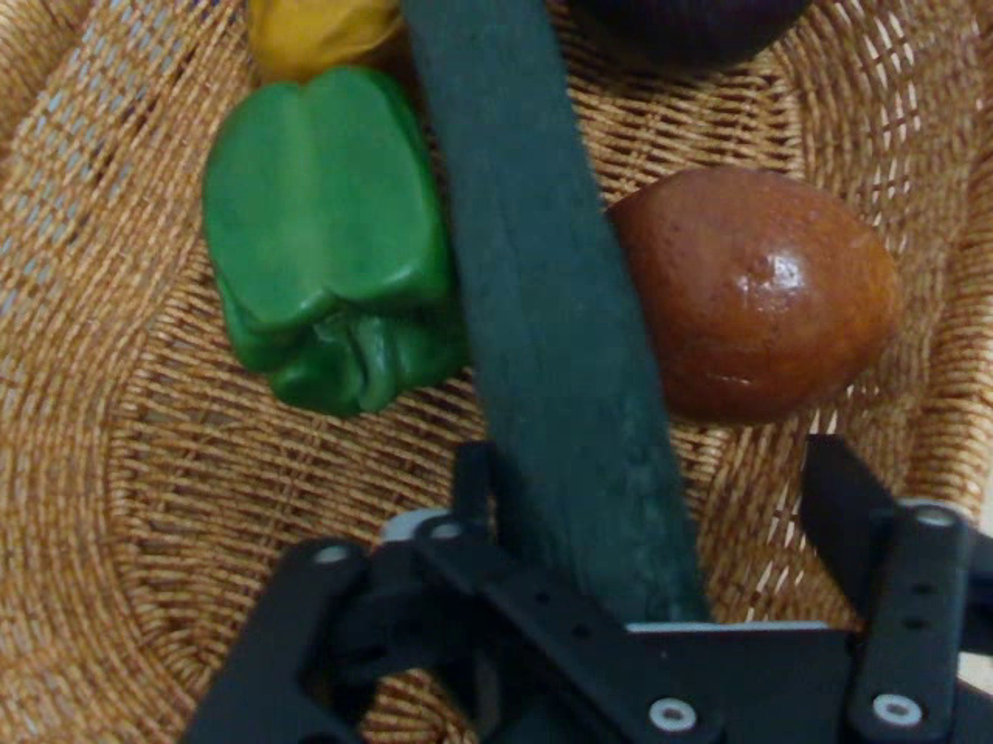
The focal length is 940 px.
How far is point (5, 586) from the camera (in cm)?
25.0
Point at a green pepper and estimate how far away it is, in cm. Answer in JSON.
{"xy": [328, 233], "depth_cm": 22.7}
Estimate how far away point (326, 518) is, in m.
0.267
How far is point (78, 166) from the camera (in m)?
0.277
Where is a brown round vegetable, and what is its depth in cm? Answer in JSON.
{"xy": [751, 296], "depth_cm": 21.3}
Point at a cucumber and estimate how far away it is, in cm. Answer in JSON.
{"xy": [543, 309], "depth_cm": 17.8}
